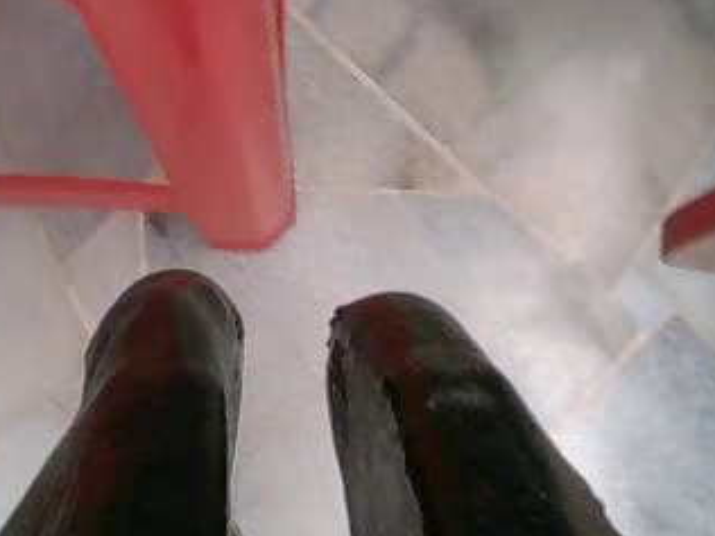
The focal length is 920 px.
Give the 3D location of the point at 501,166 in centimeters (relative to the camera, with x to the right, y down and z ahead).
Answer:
(9.7, -7.1, 65.1)

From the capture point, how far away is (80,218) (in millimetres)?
602

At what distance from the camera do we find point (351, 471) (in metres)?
0.087

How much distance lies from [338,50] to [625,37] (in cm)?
20.3

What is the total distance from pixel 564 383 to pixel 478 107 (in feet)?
0.654

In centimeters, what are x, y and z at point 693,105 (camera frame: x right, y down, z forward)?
(23.2, -11.4, 67.3)

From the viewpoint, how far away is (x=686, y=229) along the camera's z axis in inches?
14.12

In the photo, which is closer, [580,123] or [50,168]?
[50,168]

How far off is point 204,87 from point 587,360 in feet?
1.328

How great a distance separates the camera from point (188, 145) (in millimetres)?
380

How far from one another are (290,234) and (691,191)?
27.9 cm

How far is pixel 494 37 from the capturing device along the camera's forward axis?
2.164 ft

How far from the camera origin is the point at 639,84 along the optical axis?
2.198 feet

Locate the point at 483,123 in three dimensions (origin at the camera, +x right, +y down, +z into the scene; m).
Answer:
(0.085, -0.101, 0.652)

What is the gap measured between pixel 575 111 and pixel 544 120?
0.077 feet

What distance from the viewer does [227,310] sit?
0.329 feet

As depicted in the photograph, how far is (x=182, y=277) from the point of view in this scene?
0.340 feet

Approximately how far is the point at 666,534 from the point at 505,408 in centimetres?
62.0

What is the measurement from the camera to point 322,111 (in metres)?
0.639
